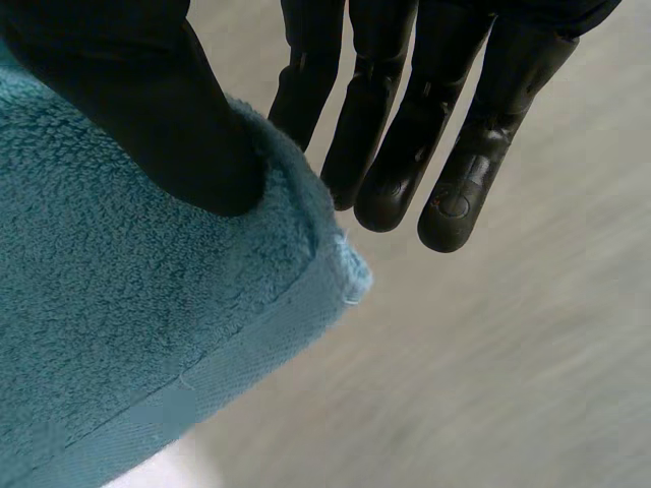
Prompt: Quick one: depth of the point at (298, 448)?
Response: 57.4cm.

Prompt: how far is the point at (348, 229) from the point at (622, 231) in real life
Response: 37.2cm.

Prompt: Tell me how far into the scene the point at (561, 380) sits, measured from the camera.
Response: 56.2cm.

Prompt: What's the z-distance of the point at (348, 229) from the camera?
Response: 54.3cm.

Prompt: How far away from the viewer does the point at (573, 130) sit?
Response: 52.6cm.

Prompt: Straight-line distance, the point at (619, 229) to the point at (420, 393)?
Response: 35.4cm.

Prompt: Could you check if the point at (622, 231) is closer to the camera than 100cm? (yes/no)
Response: Yes.

Prompt: Looking at this photo, what's the depth of the point at (420, 393)?
Response: 56.5cm.

